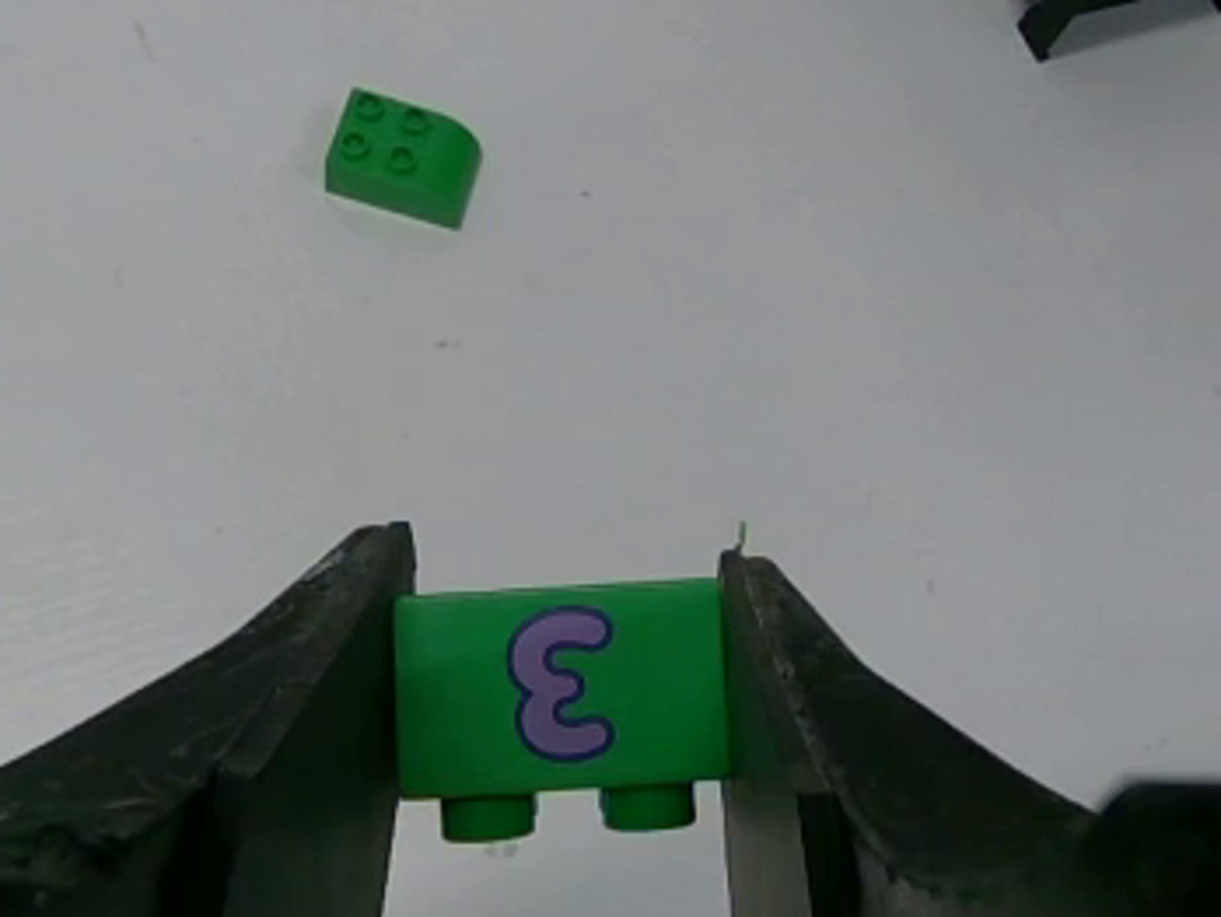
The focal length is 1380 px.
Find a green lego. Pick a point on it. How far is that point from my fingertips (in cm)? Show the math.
Where the fingertips would meet: pixel (563, 576), depth: about 14.9 cm
Green lego: pixel (397, 155), depth: about 45.1 cm
Forward = object depth - fingertip depth = 45.1 - 14.9 = 30.2 cm
Right of the fingertips: about -6.7 cm
Down from the fingertips: about -10.4 cm
Distance = sqrt(forward^2 + right^2 + down^2) = sqrt(30.2^2 + (-6.7)^2 + (-10.4)^2) = 32.6 cm
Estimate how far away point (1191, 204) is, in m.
0.541
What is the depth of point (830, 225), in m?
0.501
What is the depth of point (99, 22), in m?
0.470
